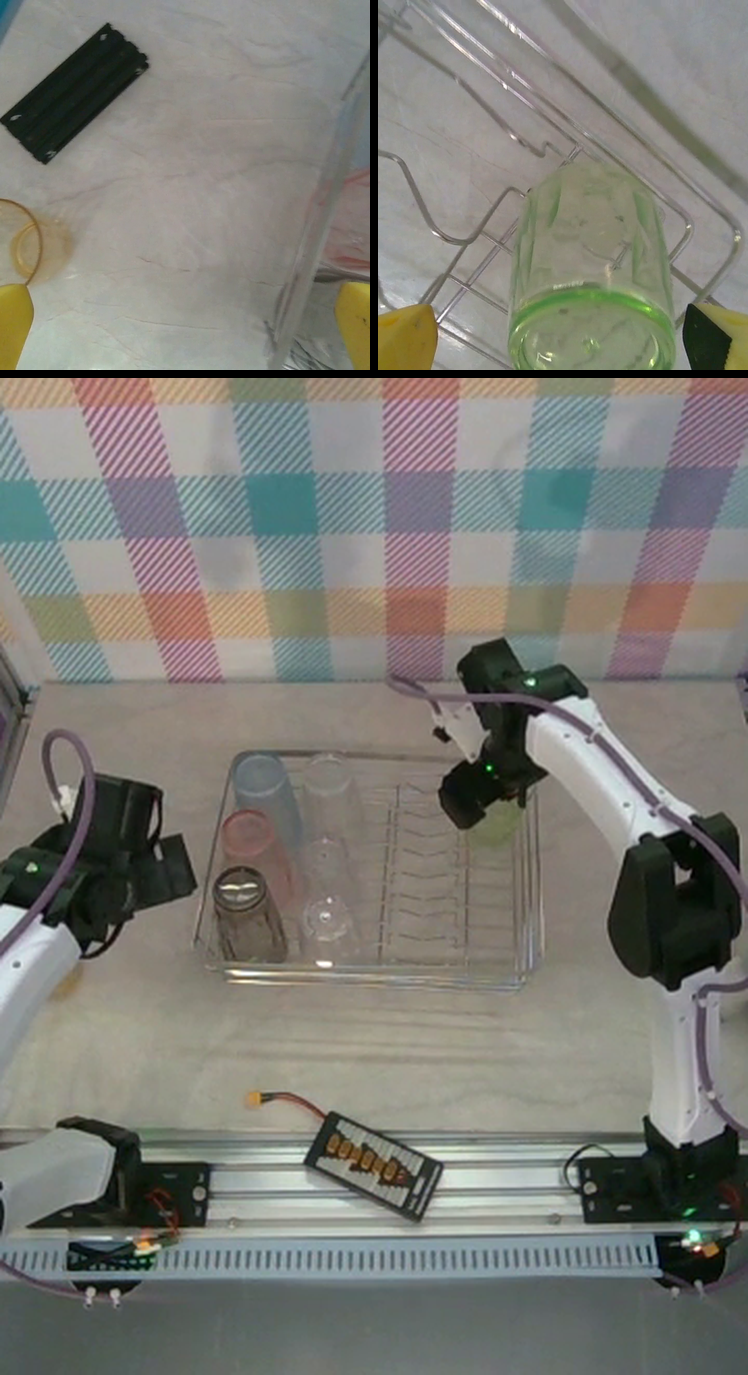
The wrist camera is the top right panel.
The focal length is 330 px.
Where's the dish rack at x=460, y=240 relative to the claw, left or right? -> Left
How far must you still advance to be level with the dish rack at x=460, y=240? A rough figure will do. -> 0.10 m
